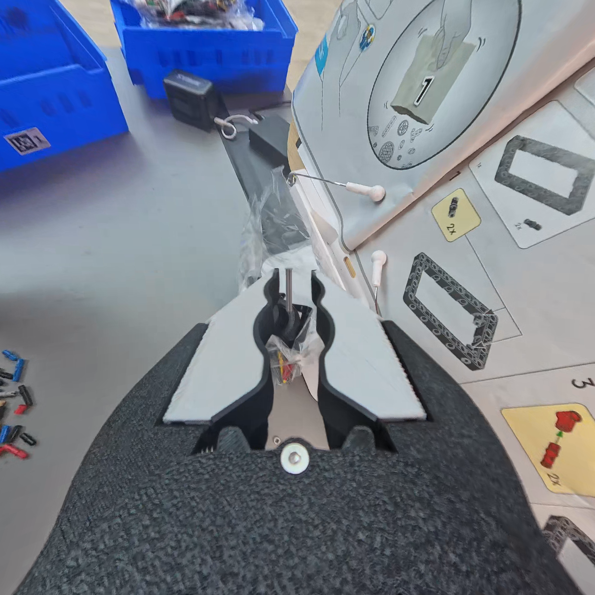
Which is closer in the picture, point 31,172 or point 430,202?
point 430,202

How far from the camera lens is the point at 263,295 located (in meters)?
0.111

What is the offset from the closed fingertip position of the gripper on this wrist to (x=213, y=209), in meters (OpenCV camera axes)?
(-0.133, -0.126, 0.246)

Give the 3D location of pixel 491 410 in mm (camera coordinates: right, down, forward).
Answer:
(101, 59, 131)

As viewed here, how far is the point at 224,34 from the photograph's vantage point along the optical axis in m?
0.406

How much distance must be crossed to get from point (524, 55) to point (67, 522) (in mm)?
209

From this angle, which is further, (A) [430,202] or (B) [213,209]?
(B) [213,209]

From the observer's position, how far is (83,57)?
40.2 cm

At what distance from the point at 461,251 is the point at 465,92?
3.07 inches

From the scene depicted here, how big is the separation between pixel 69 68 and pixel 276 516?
1.690ft

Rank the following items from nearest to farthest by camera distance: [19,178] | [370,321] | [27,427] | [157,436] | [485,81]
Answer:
[157,436]
[370,321]
[485,81]
[27,427]
[19,178]

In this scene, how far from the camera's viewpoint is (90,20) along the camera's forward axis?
1567 millimetres

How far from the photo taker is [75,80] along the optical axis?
330 mm

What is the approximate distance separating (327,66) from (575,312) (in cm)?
23.5

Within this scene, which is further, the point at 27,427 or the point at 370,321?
the point at 27,427

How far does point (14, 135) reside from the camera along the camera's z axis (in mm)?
338

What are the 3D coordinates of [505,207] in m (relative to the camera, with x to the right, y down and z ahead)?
(0.099, -0.043, 0.119)

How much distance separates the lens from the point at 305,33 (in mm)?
1903

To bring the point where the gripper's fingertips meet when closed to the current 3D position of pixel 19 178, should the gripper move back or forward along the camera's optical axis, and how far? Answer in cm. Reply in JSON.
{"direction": "forward", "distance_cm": 21.0}

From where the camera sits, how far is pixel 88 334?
0.998 feet

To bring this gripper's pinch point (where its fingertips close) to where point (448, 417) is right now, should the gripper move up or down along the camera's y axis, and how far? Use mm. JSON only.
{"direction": "down", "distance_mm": 45}

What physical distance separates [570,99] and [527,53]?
27 mm

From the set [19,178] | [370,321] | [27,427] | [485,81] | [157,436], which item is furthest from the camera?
[19,178]

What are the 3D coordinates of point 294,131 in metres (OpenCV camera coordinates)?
(-0.003, -0.165, 0.248)

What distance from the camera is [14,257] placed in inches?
12.69

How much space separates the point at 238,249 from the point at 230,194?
10.5 cm

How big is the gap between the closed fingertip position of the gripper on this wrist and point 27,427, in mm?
339
